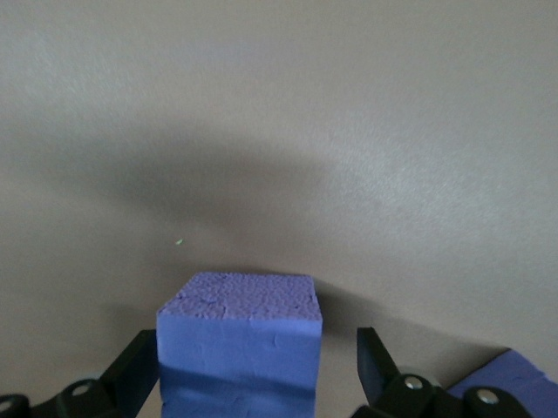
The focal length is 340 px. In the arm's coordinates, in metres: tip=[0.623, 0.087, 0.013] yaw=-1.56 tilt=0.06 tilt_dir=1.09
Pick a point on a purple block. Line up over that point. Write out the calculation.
Purple block: pixel (240, 344)
Spot straight below the gripper: (258, 333)
Offset right in the image: about -0.002 m
Offset up in the image: about 0.017 m, after correcting for the viewing angle (in raw pixels, the point is below the landing spot)
Image right, in the arm's axes = (cos(yaw), sin(yaw)) = (cos(-1.56), sin(-1.56)) = (0.011, -1.000)
Image up, in the arm's axes = (-sin(yaw), cos(yaw)) = (1.000, 0.011)
Move = offset right * image right + offset up * image up = -0.002 * (0.011, -1.000) + 0.017 * (1.000, 0.011) = (0.017, 0.002) m
New position = tip + move = (0.623, 0.087) + (0.017, 0.002) = (0.640, 0.089) m
Length of the move = sqrt(0.017^2 + 0.002^2) = 0.017 m
Lined up already (within 0.02 m)? 0.017 < 0.02, so yes
